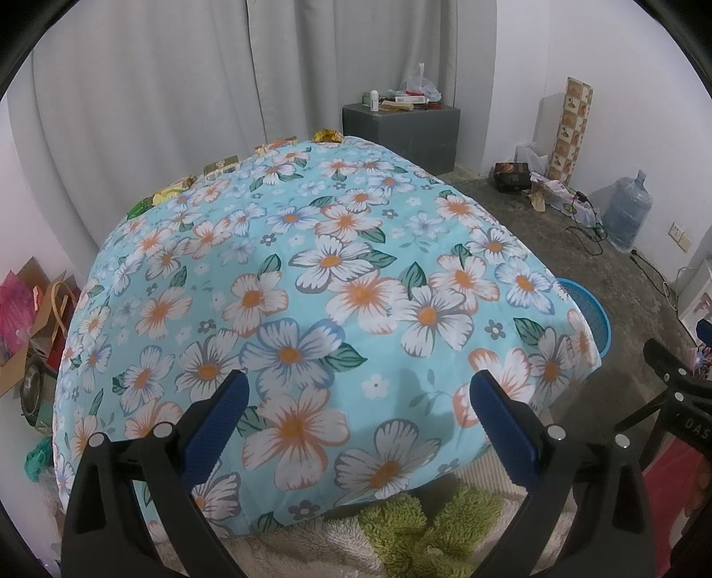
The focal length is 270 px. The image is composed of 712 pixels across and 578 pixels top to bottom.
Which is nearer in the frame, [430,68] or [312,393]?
[312,393]

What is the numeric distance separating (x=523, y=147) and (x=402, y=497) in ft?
6.18

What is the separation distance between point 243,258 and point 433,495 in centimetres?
24.6

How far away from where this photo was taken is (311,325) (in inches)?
7.07

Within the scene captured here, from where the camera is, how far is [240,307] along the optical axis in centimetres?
19.2

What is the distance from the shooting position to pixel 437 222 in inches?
10.34

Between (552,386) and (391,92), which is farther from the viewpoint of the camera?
(391,92)

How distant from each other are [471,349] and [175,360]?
0.21 m

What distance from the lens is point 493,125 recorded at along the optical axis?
3.737 feet

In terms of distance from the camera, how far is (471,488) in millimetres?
138

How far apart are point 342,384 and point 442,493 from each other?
0.10m

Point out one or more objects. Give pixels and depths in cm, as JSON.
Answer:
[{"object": "floral bedspread", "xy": [312, 289], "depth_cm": 20.1}]

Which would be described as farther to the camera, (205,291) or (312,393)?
(205,291)

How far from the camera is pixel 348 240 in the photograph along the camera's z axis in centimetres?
24.3

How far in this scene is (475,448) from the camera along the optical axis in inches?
5.21

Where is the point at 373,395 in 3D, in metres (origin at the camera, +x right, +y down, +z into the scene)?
(0.010, 0.055, 0.147)

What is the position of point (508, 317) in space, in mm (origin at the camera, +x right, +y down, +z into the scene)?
(115, 15, 184)

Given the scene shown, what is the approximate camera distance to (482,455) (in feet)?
0.45
